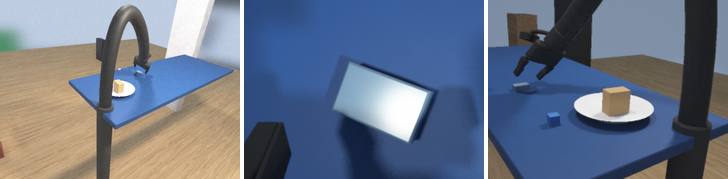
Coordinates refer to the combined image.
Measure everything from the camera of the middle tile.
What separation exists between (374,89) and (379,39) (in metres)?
0.04

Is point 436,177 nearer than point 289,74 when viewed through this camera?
Yes

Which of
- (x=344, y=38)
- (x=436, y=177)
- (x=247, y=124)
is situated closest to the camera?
(x=436, y=177)

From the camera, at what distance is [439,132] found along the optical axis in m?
0.14

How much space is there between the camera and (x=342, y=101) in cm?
14.5

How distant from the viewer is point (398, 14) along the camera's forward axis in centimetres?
15.4

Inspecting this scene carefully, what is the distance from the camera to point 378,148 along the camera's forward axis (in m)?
0.15

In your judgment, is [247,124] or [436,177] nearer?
[436,177]

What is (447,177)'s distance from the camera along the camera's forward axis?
0.14 m

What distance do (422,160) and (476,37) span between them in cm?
7.3

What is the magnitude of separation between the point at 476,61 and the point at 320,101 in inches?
3.77

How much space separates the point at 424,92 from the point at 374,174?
6.0cm

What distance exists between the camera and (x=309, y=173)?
0.17 meters

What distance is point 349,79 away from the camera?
14.4cm

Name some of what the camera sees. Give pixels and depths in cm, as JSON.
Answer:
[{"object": "block", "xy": [382, 102], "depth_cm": 13.7}]

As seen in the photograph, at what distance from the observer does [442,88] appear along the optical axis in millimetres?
144

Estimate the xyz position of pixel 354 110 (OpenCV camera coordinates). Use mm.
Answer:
(-5, 11, 142)

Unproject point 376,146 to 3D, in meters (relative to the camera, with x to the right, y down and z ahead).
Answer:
(0.007, 0.034, 0.155)
